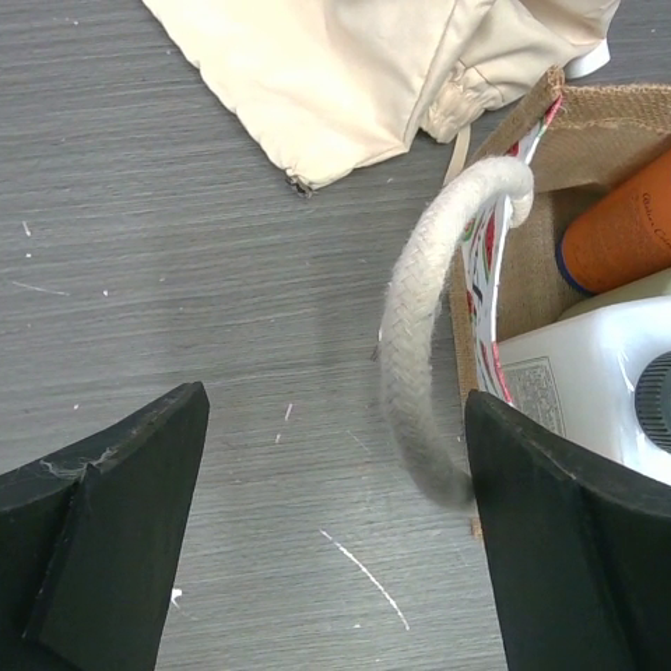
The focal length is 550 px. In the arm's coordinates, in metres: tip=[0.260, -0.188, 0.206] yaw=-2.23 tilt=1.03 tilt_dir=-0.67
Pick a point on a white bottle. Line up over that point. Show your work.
White bottle: pixel (636, 380)
Where the gripper would land: (326, 412)
Offset right in the picture: about 0.102 m
Offset up in the picture: about 0.010 m
Picture right, in the arm's axes = (cos(yaw), sin(yaw)) = (cos(-2.23), sin(-2.23)) = (-0.612, -0.790)
Picture up, in the arm's axes = (-sin(yaw), cos(yaw)) = (0.790, -0.612)
Move = offset right * picture right + offset up * picture up = 0.102 * (-0.612, -0.790) + 0.010 * (0.790, -0.612) = (-0.055, -0.087) m
Goal = tip + move = (0.260, -0.188) + (-0.055, -0.087) = (0.205, -0.275) m
Distance to move = sqrt((-0.055)^2 + (-0.087)^2) = 0.103 m
Lined up before moving (within 0.02 m)? 0.103 >= 0.02, so no
